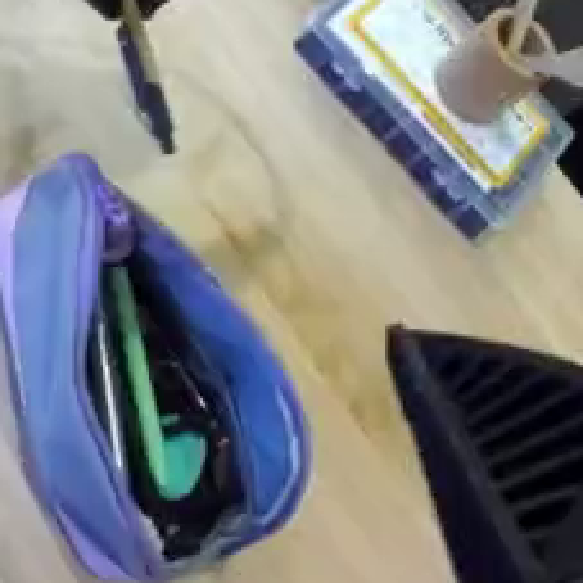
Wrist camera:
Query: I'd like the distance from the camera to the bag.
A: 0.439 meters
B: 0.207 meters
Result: A: 0.439 meters
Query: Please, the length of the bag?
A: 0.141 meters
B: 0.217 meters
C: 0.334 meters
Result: B: 0.217 meters
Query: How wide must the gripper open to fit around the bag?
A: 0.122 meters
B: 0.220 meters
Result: A: 0.122 meters
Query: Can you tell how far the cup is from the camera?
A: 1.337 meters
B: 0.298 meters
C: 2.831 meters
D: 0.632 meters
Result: D: 0.632 meters
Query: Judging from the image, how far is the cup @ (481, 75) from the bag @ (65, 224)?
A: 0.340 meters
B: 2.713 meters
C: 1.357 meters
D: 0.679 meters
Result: A: 0.340 meters
